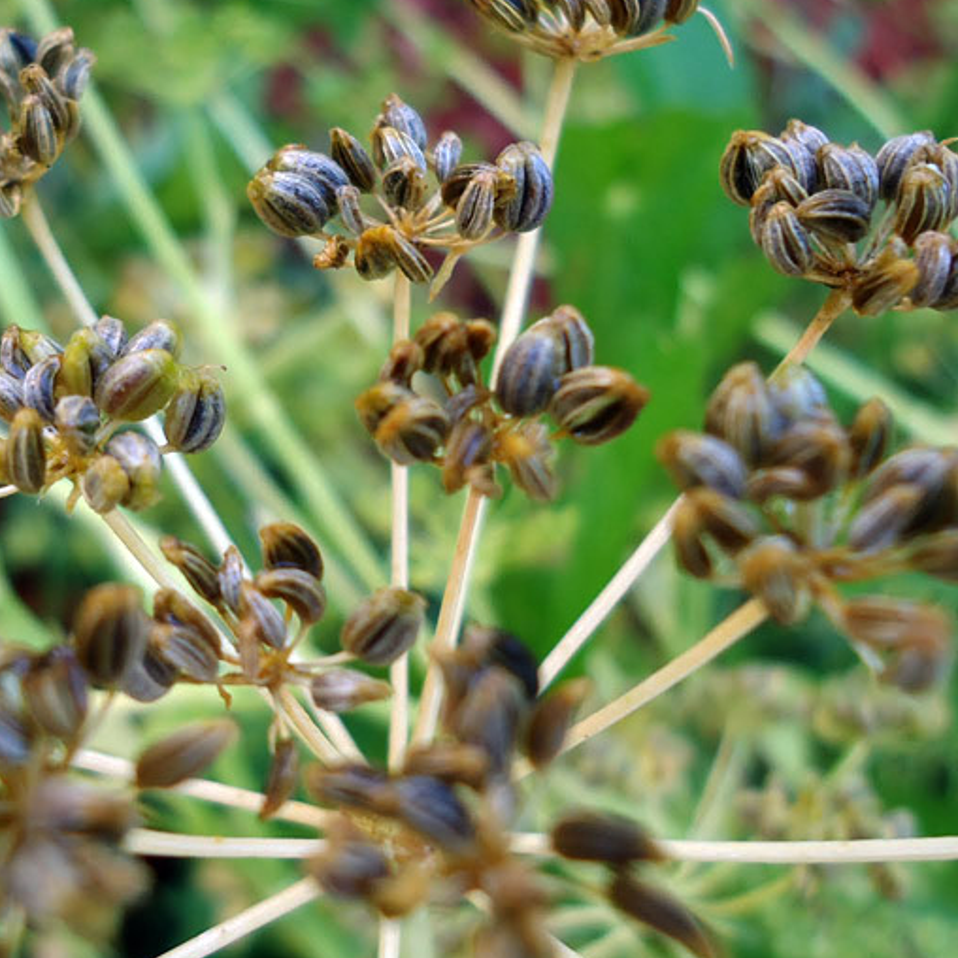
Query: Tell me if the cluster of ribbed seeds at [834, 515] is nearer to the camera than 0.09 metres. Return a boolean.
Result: true
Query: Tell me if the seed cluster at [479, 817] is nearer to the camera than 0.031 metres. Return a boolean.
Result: false
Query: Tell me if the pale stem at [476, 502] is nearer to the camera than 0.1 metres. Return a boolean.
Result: true
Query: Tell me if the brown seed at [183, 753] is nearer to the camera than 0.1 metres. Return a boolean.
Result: true
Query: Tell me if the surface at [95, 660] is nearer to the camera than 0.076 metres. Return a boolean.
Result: true
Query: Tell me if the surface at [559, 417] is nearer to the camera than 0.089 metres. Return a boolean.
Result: true
